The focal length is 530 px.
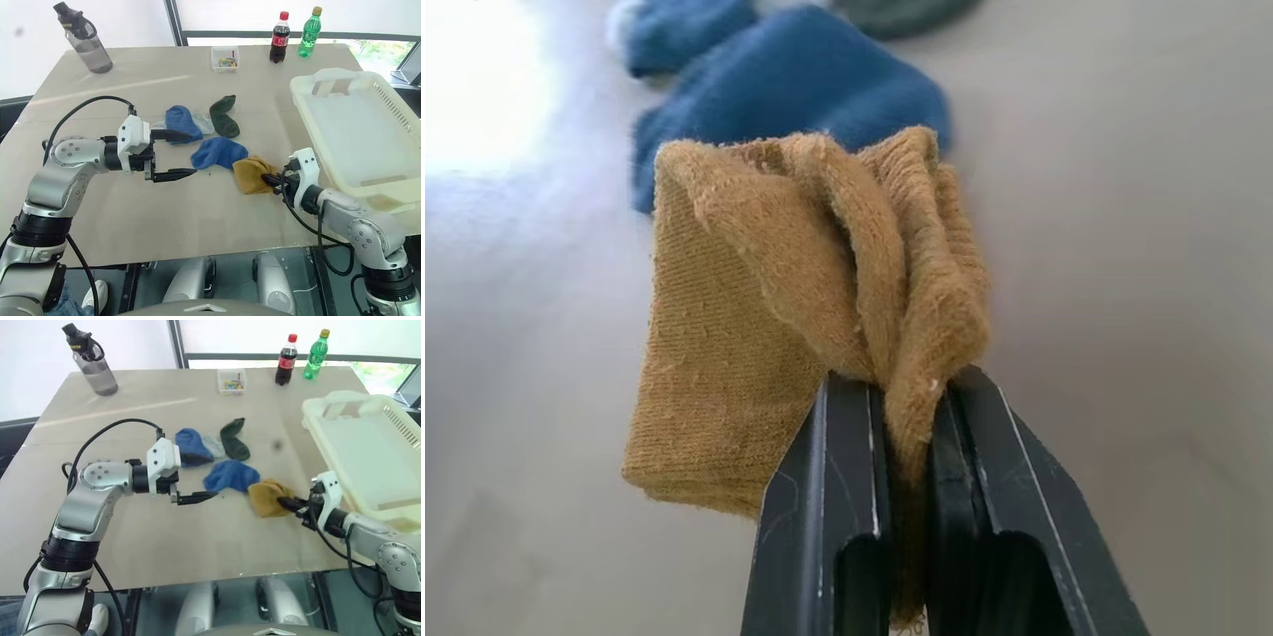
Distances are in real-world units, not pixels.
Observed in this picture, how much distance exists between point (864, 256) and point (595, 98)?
30.5 centimetres

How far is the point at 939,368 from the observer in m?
0.068

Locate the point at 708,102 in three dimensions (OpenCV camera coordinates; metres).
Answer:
(-0.051, -0.083, 0.199)

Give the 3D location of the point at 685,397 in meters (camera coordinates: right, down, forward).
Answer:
(-0.032, 0.016, 0.107)

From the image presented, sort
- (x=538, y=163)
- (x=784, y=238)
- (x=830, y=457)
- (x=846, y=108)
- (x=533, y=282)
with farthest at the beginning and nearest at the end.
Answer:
(x=538, y=163) > (x=533, y=282) > (x=846, y=108) > (x=784, y=238) > (x=830, y=457)

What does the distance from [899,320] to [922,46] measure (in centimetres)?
17.0

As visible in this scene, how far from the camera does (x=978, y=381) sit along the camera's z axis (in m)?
0.076

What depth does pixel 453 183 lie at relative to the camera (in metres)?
0.346

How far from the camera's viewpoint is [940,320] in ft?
0.225

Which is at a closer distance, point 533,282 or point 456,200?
point 533,282

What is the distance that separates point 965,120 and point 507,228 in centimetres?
24.8

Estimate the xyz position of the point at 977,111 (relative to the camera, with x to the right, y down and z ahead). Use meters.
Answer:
(0.047, -0.070, 0.177)

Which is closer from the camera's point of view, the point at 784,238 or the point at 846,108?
the point at 784,238

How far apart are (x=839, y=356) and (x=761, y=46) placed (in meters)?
0.161

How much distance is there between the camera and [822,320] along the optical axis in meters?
0.081

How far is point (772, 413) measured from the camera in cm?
10.1

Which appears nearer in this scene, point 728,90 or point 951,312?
point 951,312

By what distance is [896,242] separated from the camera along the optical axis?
8.0 centimetres

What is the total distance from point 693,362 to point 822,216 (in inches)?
1.65

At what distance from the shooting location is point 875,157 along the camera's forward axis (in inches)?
3.83

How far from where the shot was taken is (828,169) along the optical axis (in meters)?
0.083

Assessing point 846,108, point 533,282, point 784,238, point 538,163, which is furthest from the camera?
point 538,163

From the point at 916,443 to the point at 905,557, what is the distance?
0.049ft
